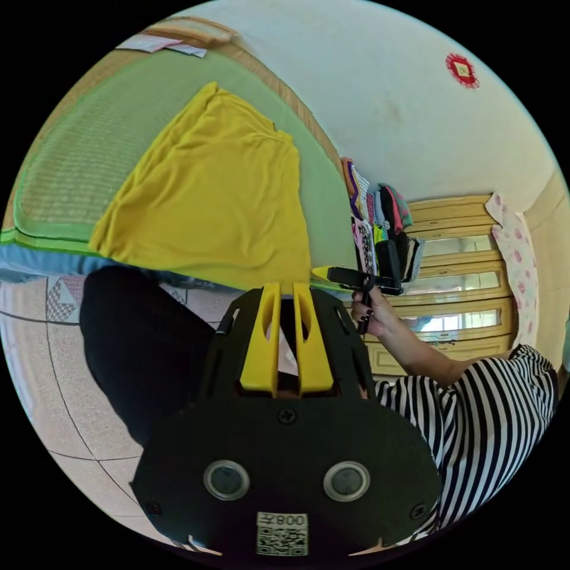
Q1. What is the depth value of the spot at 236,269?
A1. 24.5cm

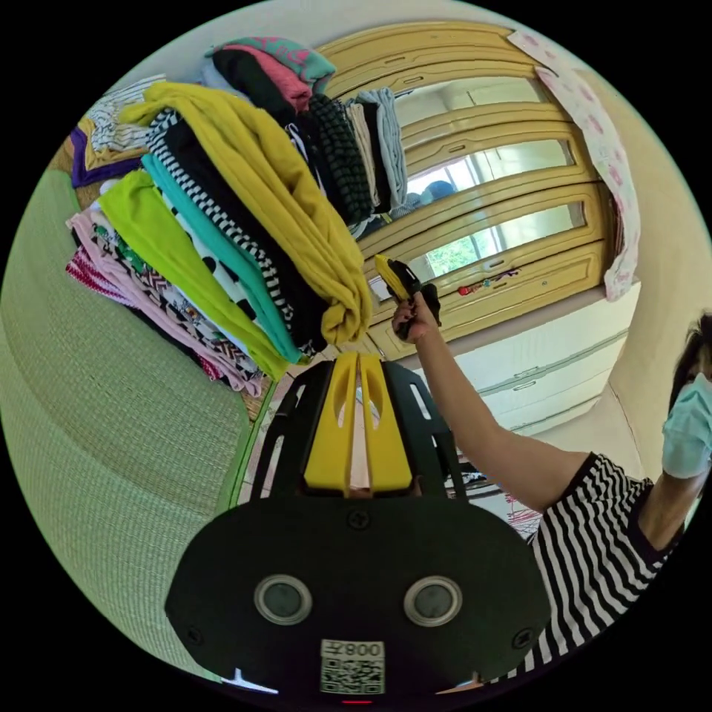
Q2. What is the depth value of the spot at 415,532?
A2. 4.3cm

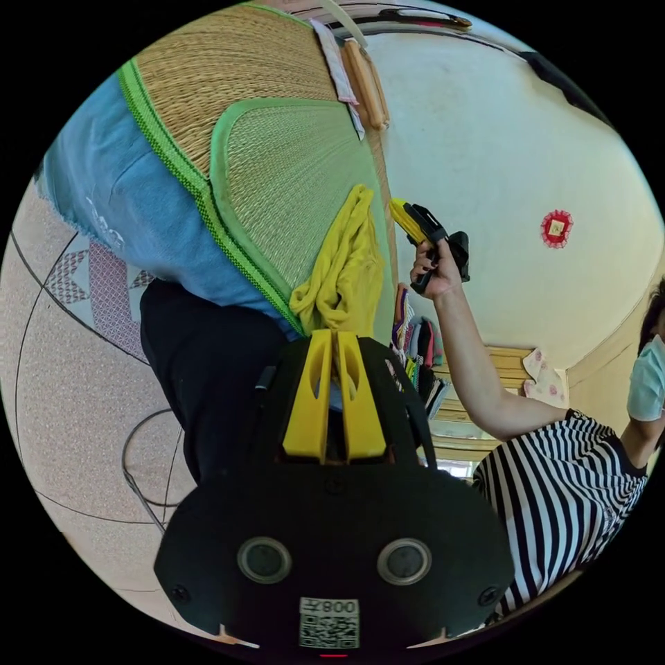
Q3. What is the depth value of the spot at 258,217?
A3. 16.0cm

